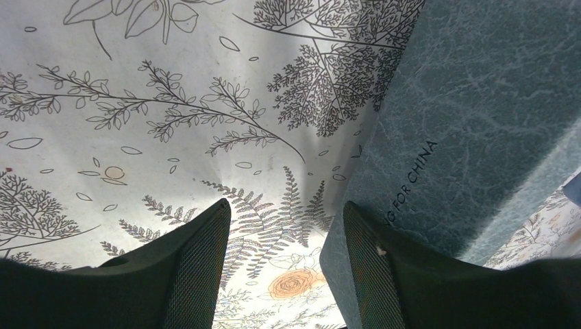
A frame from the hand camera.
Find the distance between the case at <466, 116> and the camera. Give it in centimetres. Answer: Close to 9.0 centimetres.
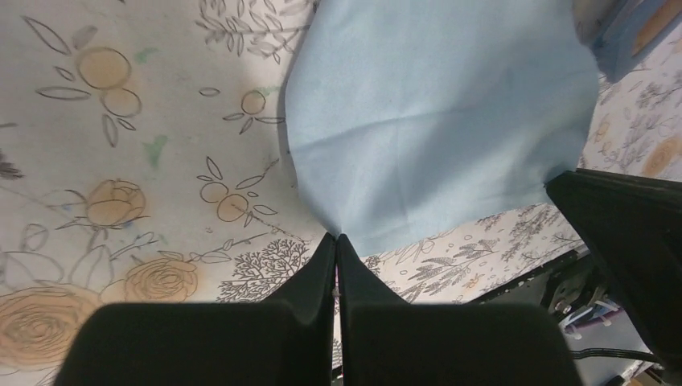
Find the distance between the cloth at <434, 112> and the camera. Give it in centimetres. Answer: Close to 15.4 centimetres.
